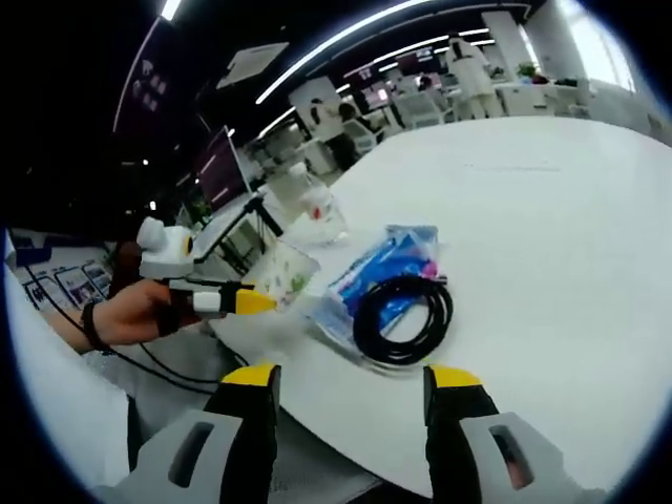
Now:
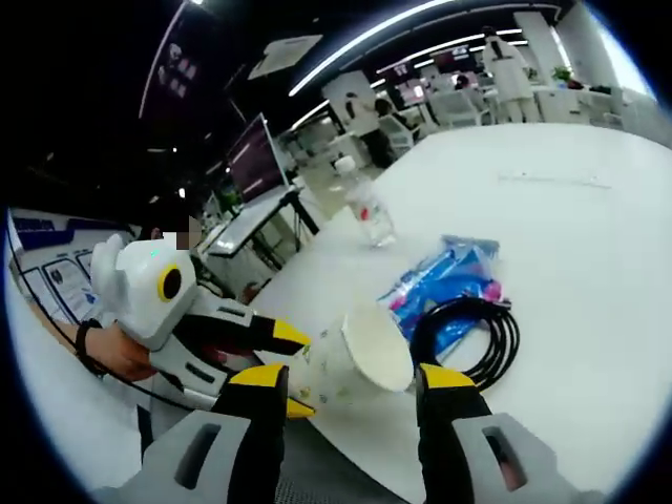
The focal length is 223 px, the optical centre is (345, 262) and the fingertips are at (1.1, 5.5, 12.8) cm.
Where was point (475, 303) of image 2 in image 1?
[412, 281]
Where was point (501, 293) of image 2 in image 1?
[437, 270]
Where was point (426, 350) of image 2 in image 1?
[371, 326]
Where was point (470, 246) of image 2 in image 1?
[407, 231]
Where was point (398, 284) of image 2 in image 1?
[347, 271]
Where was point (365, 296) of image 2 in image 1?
[319, 284]
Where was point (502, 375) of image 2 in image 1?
[440, 343]
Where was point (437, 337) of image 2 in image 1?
[380, 314]
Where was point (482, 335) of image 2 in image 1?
[421, 310]
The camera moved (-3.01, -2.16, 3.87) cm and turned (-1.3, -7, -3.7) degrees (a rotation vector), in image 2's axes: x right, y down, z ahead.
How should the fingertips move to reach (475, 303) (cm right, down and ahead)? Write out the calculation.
In image 1: (412, 281)
Lens distortion: too large to triangulate
Depth ~ 20.7 cm
Right of the camera ~ 13.9 cm
Down from the camera ~ 4.5 cm
Offset = (right, down, depth) - fingertips = (13.9, 4.5, 20.7) - (1.1, 5.5, 12.8) = (12.8, -1.0, 7.9) cm
Is that point where the fingertips would close? no
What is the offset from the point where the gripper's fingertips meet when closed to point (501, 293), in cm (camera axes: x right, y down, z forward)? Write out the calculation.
In image 1: (437, 270)
Lens distortion: too large to triangulate
Depth ~ 20.1 cm
Right of the camera ~ 17.3 cm
Down from the camera ~ 3.5 cm
Offset = (right, down, depth) - fingertips = (17.3, 3.5, 20.1) - (1.1, 5.5, 12.8) = (16.2, -2.0, 7.3) cm
Is that point where the fingertips would close? no
